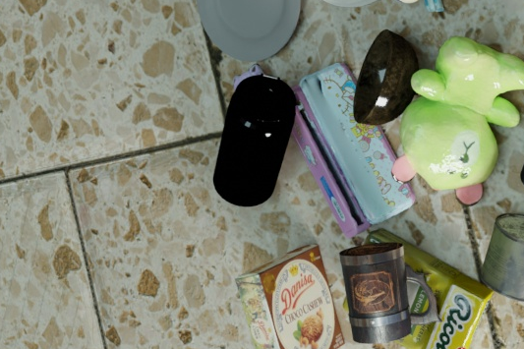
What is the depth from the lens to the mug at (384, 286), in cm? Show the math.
Opposite edges: (379, 243), (399, 340)
Actual size across the view ≈ 12.3 cm
Size in pixels = √((399 - 379)² + (340 - 243)²) = 99 px
Focal length ≈ 900 px
Depth = focal length · actual size / size in pixels = 900 · 12.3 / 99 = 111.8 cm
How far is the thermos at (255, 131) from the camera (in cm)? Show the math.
Opposite edges: (272, 76), (234, 205)
Actual size across the view ≈ 17.5 cm
Size in pixels = √((272 - 234)² + (205 - 76)²) = 134 px
Depth = focal length · actual size / size in pixels = 900 · 17.5 / 134 = 117.5 cm
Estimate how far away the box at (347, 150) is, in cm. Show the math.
Opposite edges: (307, 75), (384, 221)
Actual size across the view ≈ 21.8 cm
Size in pixels = √((384 - 307)² + (221 - 75)²) = 165 px
Depth = focal length · actual size / size in pixels = 900 · 21.8 / 165 = 118.9 cm
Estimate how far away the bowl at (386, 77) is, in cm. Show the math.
Opposite edges: (389, 30), (375, 125)
Actual size across the view ≈ 12.0 cm
Size in pixels = √((389 - 375)² + (125 - 30)²) = 96 px
Depth = focal length · actual size / size in pixels = 900 · 12.0 / 96 = 112.5 cm
